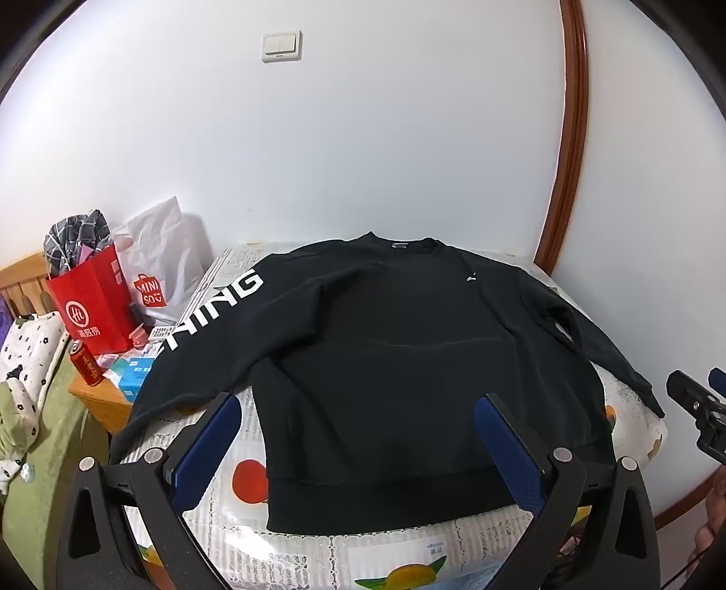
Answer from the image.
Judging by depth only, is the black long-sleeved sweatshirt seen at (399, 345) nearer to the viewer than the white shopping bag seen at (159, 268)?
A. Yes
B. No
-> A
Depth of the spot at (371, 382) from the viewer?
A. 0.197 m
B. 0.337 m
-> B
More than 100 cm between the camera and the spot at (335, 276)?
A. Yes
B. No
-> B
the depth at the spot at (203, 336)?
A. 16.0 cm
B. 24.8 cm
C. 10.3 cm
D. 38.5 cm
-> D
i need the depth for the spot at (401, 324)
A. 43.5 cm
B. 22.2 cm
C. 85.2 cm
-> A
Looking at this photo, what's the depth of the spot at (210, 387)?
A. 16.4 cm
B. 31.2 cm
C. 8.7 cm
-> B
